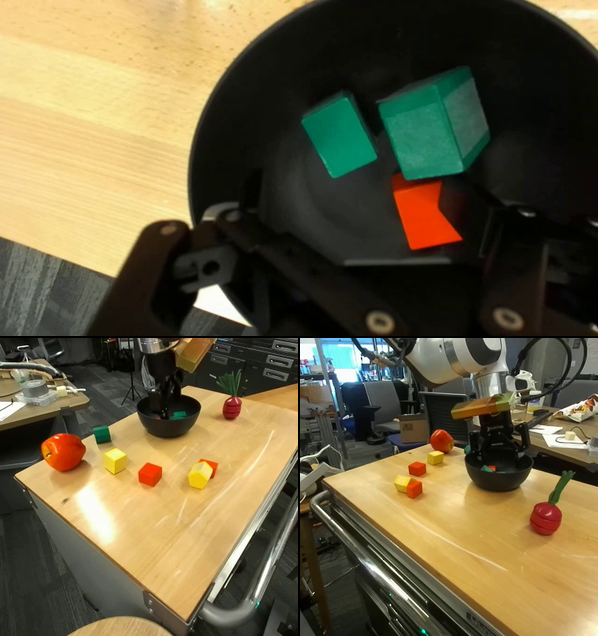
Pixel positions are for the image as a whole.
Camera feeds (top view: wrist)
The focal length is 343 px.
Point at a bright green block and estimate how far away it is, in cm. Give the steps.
Location: (338, 135)
Endpoints: (323, 101), (355, 169)
Size in the image = √((355 − 323)² + (169 − 101)²) = 75 px
Physical size ≈ 3.9 cm
Depth = focal length × physical size / size in the image = 343 × 3.9 / 75 = 17.8 cm
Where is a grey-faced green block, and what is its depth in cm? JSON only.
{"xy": [434, 123], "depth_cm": 14.4}
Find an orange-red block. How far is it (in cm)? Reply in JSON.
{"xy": [421, 214], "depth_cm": 17.4}
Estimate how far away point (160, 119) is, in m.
0.23
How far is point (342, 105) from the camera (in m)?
0.17
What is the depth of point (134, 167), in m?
0.25
